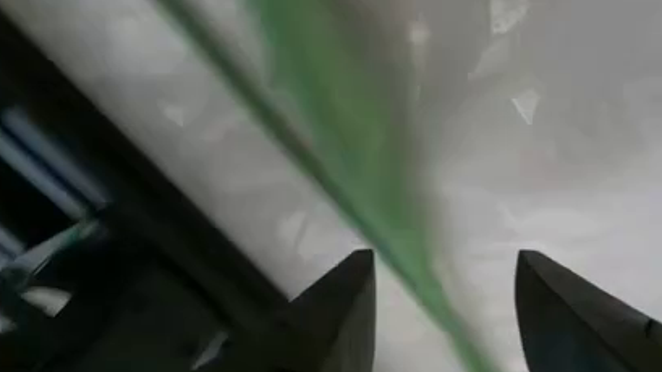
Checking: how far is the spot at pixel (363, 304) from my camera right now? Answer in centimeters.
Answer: 8.6 cm
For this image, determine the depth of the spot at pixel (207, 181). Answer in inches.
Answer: 6.7 in
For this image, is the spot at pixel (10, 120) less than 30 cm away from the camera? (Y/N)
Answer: Y
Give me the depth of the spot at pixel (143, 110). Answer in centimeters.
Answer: 16.2 cm
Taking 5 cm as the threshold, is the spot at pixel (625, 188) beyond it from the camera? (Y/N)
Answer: Y
